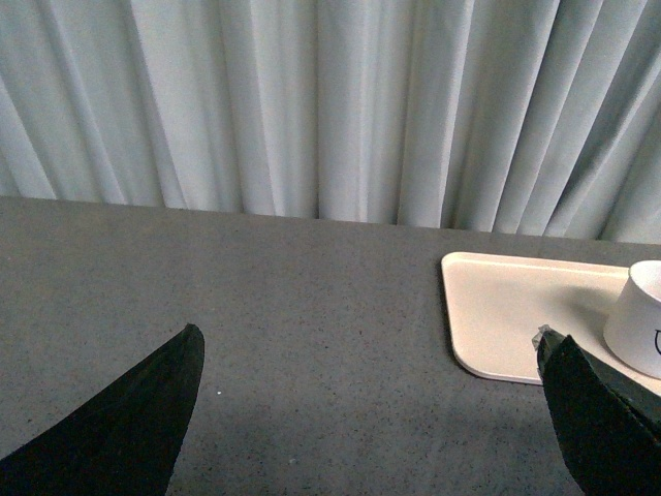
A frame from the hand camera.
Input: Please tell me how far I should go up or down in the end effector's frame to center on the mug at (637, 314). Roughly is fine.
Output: down by 17cm
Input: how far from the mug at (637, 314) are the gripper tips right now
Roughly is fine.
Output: 39cm
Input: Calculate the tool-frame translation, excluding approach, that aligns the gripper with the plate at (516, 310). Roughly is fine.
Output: right by 21cm, down by 23cm
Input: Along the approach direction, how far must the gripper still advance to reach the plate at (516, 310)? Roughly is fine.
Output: 31cm
